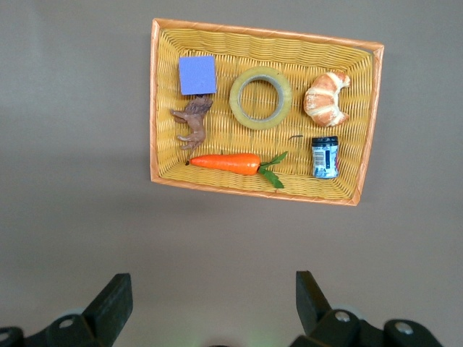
Where does the tape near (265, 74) sit, left or right, with respect to the gripper? Reply in plain English.
=> With respect to the fingers, the tape is located on the right.
Which one, up or down in the camera frame, makes the tool point straight at the tape? Reply in plain English.
=> To be aimed dead at the tape, I should move in my camera view up.
Tell me how much farther the gripper must advance to line up with the tape. Reply in plain English.
=> The tape lies ahead of the gripper tips, along the gripper axis, by 0.349 m.
